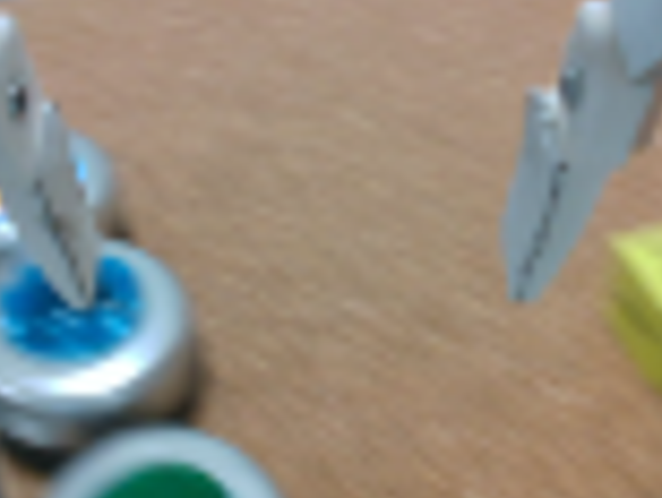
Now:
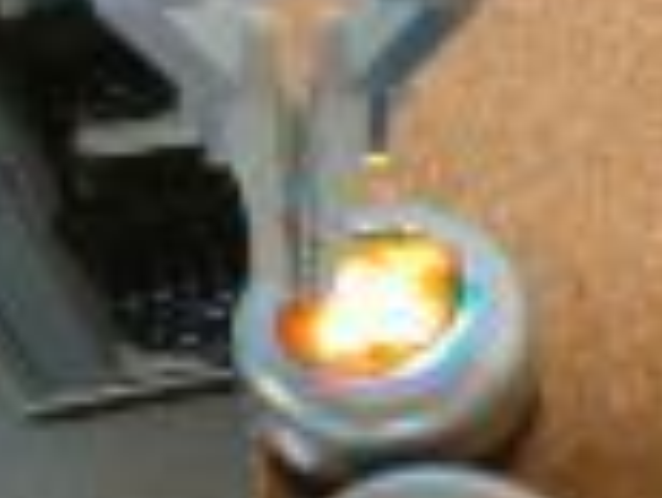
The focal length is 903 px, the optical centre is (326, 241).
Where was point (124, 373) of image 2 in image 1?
out of view
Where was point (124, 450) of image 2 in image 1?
out of view
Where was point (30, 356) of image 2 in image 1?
out of view
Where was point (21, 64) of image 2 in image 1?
out of view
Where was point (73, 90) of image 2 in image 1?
out of view
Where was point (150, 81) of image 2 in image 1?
out of view
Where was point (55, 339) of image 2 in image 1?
out of view
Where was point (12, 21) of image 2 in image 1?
out of view
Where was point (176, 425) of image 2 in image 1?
out of view
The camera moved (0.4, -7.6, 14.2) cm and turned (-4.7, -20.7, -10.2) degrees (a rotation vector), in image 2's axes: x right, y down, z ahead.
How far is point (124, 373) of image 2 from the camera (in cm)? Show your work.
In image 1: out of view, so can't triangulate
Depth ≈ 174.3 cm
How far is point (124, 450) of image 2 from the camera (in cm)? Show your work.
In image 1: out of view, so can't triangulate
Depth ≈ 171.2 cm
